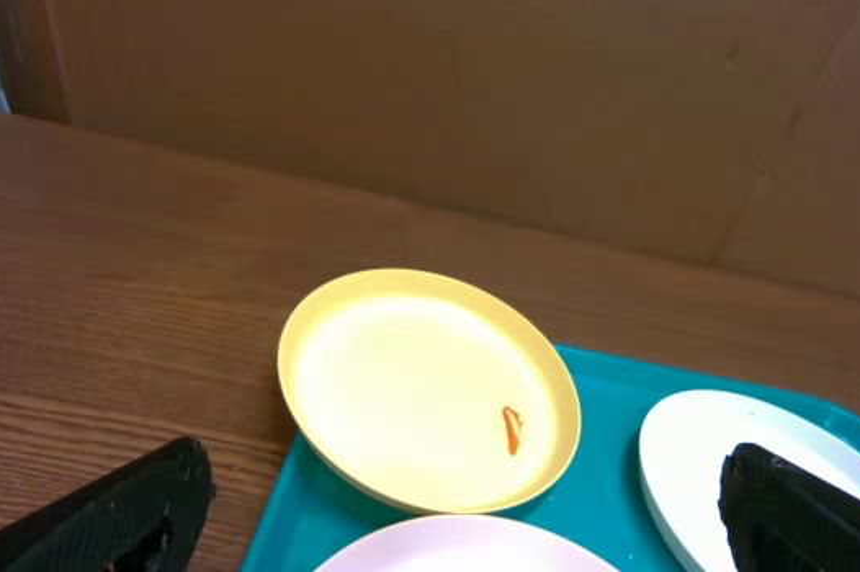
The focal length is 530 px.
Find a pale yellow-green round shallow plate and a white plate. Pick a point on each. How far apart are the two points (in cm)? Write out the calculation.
Pale yellow-green round shallow plate: pixel (429, 391), depth ≈ 33.4 cm
White plate: pixel (698, 422), depth ≈ 36.1 cm
Offset across the image ≈ 18.4 cm
Depth offset = 36.1 - 33.4 = 2.7 cm
Total distance = sqrt(offset across the image^2 + depth offset^2) = sqrt(18.4^2 + 2.7^2) = 18.6 cm
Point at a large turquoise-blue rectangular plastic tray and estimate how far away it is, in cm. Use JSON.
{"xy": [321, 513], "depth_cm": 25.8}
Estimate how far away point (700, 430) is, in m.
0.36
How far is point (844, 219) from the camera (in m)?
0.61
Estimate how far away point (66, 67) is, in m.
0.57
